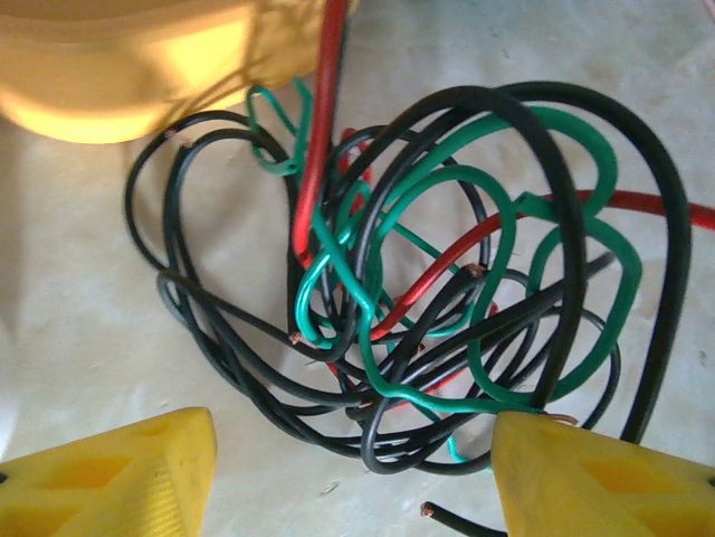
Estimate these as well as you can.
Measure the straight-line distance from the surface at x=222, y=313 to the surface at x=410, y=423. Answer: Somewhere around 7.8cm.
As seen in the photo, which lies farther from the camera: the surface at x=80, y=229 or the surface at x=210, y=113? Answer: Probably the surface at x=210, y=113.
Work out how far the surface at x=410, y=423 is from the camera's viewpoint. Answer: Around 16.1cm.
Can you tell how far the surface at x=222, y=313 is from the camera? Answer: Roughly 15.2cm from the viewpoint.
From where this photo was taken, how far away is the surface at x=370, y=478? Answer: Approximately 15.1cm.
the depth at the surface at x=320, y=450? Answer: Approximately 14.9cm.
